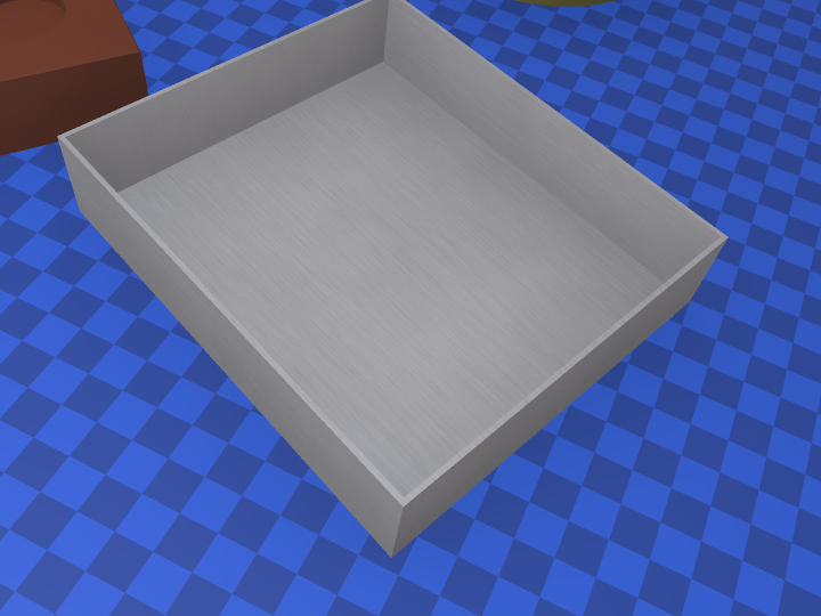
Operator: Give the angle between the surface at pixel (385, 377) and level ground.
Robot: 0 deg.
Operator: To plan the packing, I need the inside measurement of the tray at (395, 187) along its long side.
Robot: 0.15 m.
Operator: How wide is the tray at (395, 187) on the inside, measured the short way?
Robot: 0.13 m.
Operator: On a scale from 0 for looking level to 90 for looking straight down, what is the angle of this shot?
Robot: 53 deg.
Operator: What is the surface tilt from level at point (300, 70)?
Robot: 90 deg.
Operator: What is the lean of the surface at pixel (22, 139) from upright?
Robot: 0 deg.
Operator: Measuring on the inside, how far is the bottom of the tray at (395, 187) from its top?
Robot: 0.03 m.
